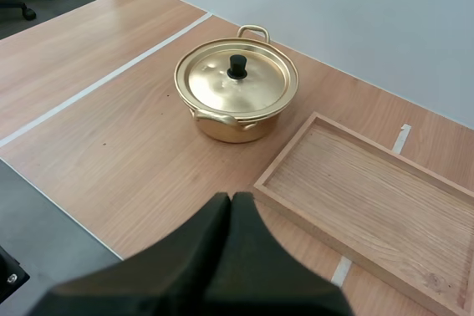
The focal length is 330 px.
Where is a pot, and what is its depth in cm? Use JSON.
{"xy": [237, 86], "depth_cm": 42.7}
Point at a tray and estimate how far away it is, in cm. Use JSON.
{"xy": [469, 207], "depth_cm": 41.0}
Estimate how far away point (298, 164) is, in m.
0.434
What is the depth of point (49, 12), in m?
1.841
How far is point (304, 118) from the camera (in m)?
0.504
